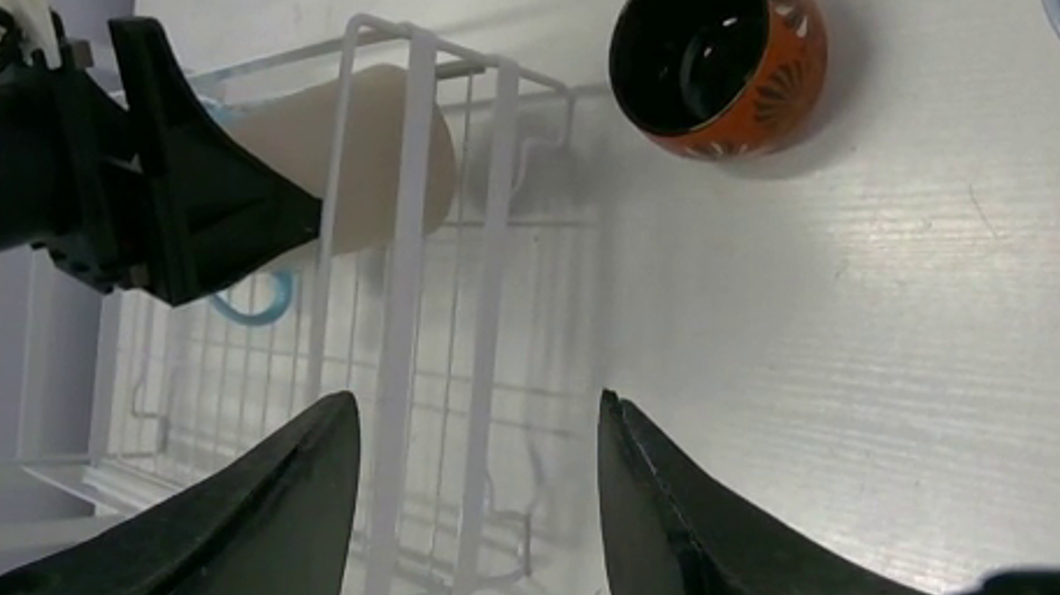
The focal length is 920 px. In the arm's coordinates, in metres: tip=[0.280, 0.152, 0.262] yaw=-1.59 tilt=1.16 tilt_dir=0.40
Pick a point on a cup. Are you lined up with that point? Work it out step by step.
Cup: pixel (717, 63)
Where the gripper would land if lowered straight down: (975, 409)
Error right in the image ~ -0.090 m
Error up in the image ~ 0.148 m
Image right, in the arm's axes = (cos(yaw), sin(yaw)) = (cos(-1.59), sin(-1.59)) = (-0.019, -1.000)
Image up, in the arm's axes = (-sin(yaw), cos(yaw)) = (1.000, -0.019)
Move = error right * image right + error up * image up = -0.090 * (-0.019, -1.000) + 0.148 * (1.000, -0.019) = (0.150, 0.087) m
Target = tip + move = (0.280, 0.152) + (0.150, 0.087) = (0.430, 0.239) m
Length of the move = sqrt(0.150**2 + 0.087**2) = 0.173 m
Lined up (within 0.02 m)? 0.173 >= 0.02, so no
